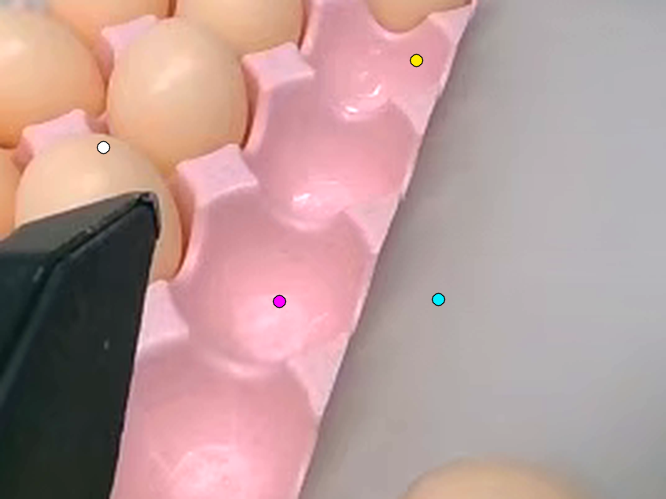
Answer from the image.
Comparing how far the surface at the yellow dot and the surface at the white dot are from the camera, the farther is the surface at the yellow dot.
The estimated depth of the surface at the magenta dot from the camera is 10 inches.
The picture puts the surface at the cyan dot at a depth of 11 inches.
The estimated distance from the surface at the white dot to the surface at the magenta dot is 2 inches.
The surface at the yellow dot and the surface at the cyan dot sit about 3 inches from each other.
